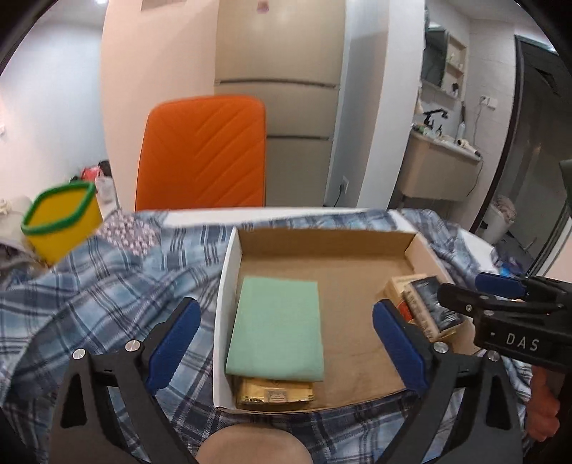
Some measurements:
<question>For this image, determine the depth of the cardboard box near x=232, y=286. (Unit: metres) Tell me briefly.</question>
<answer>Its depth is about 0.206 m.</answer>
<question>Is the separation between the folded green cloth near x=277, y=328 and the camera under 0.21 m? Reply YES or NO.</question>
<answer>YES</answer>
<question>Give the depth of the point at x=344, y=191 relative to the camera. (Unit: metres) Tell me briefly.</question>
<answer>Close to 1.391 m.</answer>
<question>Judging from the image, how far is the folded green cloth near x=277, y=328 from the point at x=344, y=191? (Unit: metres) Tell me briefly.</question>
<answer>approx 1.346 m</answer>
<question>Camera distance of the gold packet near x=275, y=393? (Unit: metres) Tell me briefly.</question>
<answer>The depth is 0.130 m.</answer>
<question>farther from camera: the point at x=404, y=406 than the point at x=302, y=237? Reply YES or NO.</question>
<answer>NO</answer>
<question>the depth at the point at x=269, y=390? (Unit: metres) Tell me briefly.</question>
<answer>I'd say 0.131 m.</answer>
